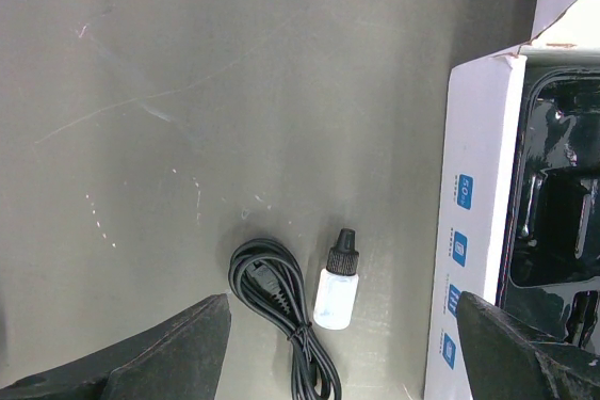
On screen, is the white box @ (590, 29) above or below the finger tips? In the picture, the white box @ (590, 29) is above the finger tips.
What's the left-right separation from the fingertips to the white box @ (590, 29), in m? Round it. From here, 0.09 metres to the right.
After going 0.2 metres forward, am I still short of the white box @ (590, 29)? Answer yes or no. No.
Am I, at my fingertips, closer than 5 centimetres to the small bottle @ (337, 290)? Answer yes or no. No.
